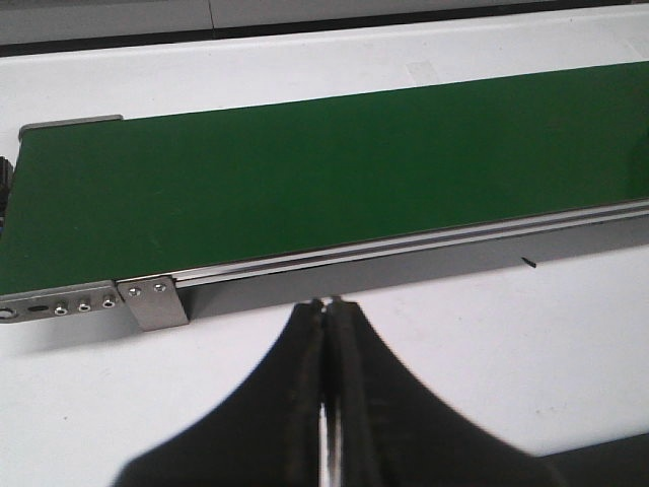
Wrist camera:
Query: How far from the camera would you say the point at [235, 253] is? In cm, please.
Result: 33.1
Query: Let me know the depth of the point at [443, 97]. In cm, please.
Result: 42.9
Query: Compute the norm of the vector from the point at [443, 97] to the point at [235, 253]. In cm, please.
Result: 22.7
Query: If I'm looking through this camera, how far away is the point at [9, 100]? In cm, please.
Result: 51.2
